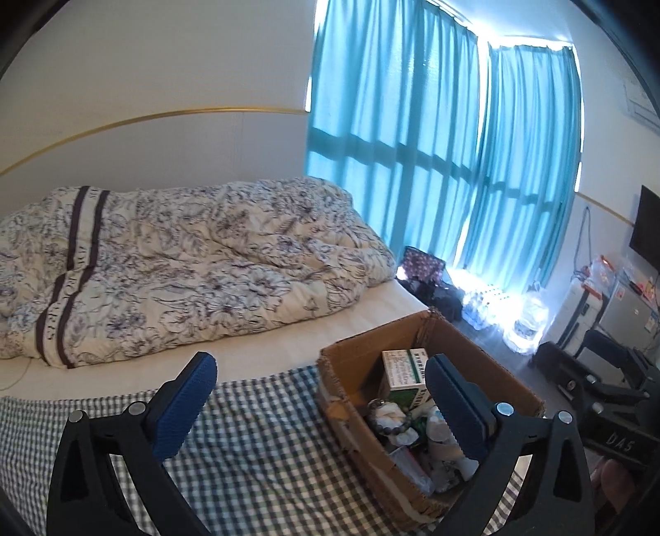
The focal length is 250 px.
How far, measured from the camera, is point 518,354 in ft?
4.366

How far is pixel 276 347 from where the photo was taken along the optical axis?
531 millimetres

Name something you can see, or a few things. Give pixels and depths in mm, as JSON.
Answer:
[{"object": "box", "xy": [433, 330], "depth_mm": 415}, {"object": "cloth", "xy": [256, 433], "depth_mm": 351}]

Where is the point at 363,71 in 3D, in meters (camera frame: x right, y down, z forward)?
(0.253, -1.233, 1.084)

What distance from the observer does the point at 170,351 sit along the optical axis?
1.588 ft

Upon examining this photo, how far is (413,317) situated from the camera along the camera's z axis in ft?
1.304

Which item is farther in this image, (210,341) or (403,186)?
(403,186)

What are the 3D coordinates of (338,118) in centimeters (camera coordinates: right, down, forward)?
(10.5, -92.3, 121.3)

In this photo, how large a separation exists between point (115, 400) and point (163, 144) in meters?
1.057

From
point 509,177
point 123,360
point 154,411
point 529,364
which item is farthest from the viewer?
point 509,177

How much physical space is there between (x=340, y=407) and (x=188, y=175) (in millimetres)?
1164

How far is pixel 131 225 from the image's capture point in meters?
0.700

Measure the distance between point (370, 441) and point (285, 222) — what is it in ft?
2.085

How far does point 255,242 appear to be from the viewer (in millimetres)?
680

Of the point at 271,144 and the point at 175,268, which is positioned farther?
the point at 271,144

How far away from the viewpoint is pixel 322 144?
126.3 centimetres

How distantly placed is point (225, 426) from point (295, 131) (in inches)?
49.13

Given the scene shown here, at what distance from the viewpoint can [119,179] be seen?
83.3cm
